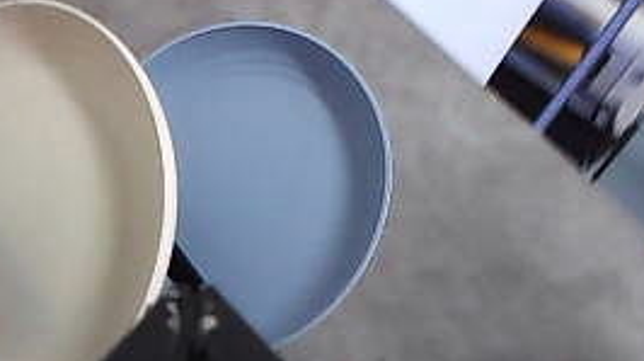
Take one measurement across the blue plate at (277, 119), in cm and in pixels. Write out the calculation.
Real size ≈ 18.0 cm
Edge pixels: (254, 22), (306, 327)
Size in the image = √((306 - 254)² + (327 - 22)²) = 309 px
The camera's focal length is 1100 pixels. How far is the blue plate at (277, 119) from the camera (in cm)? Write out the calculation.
Distance from the camera = focal length · real size / size in the image = 1100 · 18.0 / 309 = 64.1 cm
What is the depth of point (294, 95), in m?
0.634
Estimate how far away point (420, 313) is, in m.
0.765
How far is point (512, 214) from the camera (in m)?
0.924
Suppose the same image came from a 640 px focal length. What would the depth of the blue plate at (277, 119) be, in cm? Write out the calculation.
Distance from the camera = focal length · real size / size in the image = 640 · 18.0 / 309 = 37.3 cm
